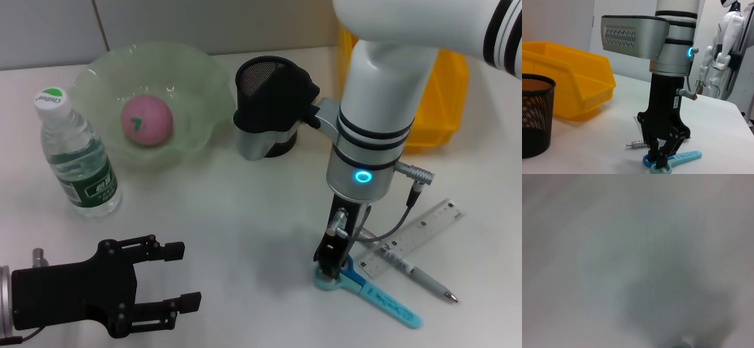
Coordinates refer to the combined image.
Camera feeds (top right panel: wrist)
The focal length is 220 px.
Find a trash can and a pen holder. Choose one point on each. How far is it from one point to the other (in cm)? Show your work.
Trash can: at (535, 119), depth ~ 31.4 cm
Pen holder: at (533, 112), depth ~ 30.7 cm
Offset across the image ~ 1.1 cm
Depth offset = 31.4 - 30.7 = 0.7 cm
Total distance = sqrt(offset across the image**2 + depth offset**2) = sqrt(1.1**2 + 0.7**2) = 1.3 cm
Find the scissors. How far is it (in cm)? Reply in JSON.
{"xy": [687, 156], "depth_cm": 39.0}
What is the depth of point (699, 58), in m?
2.447
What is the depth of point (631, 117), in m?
0.523
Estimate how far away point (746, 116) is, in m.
1.957
